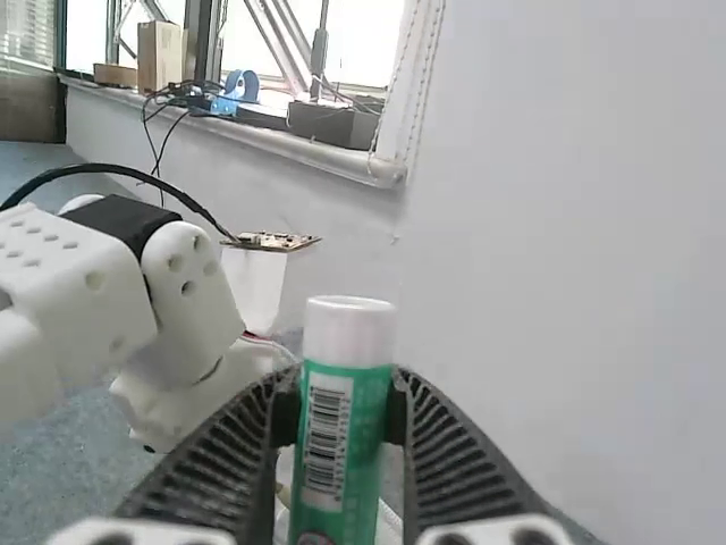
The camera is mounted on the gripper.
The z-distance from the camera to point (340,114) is 74.5 cm.
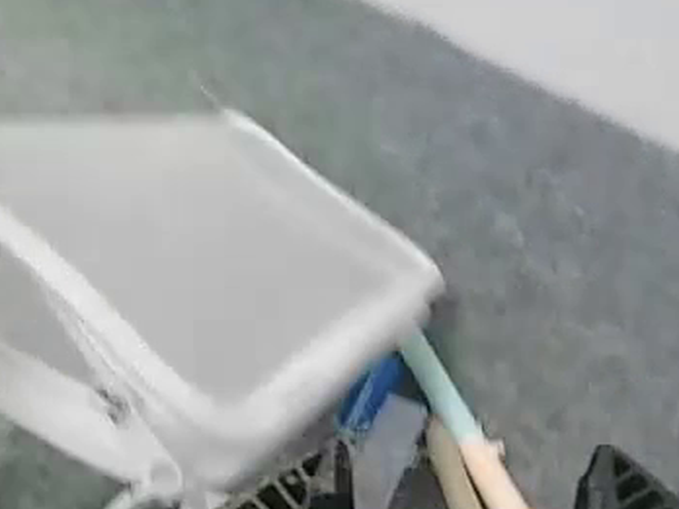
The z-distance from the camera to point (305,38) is 52.4 cm.
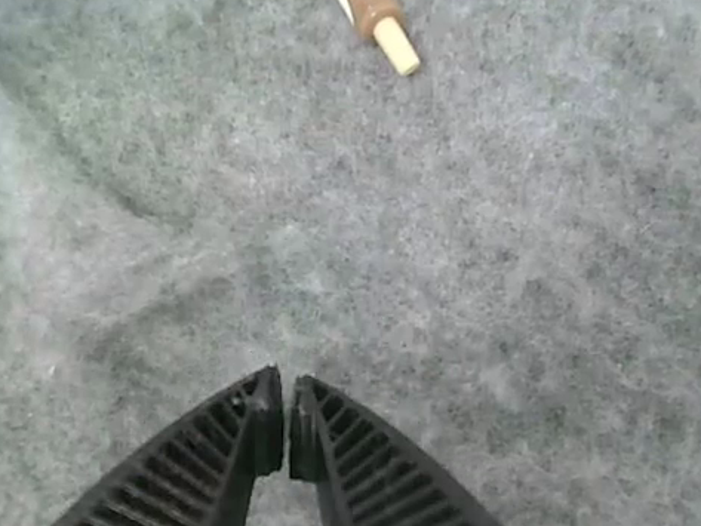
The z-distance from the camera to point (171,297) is 14.2 cm.
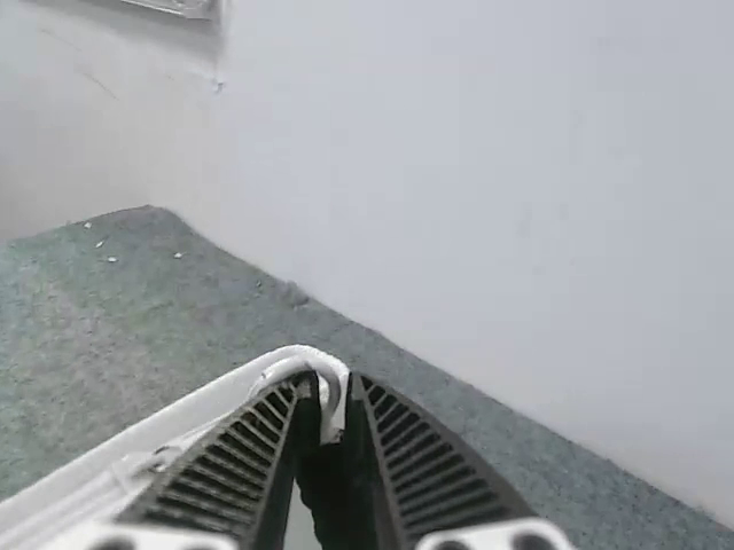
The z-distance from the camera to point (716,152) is 31.1 cm.
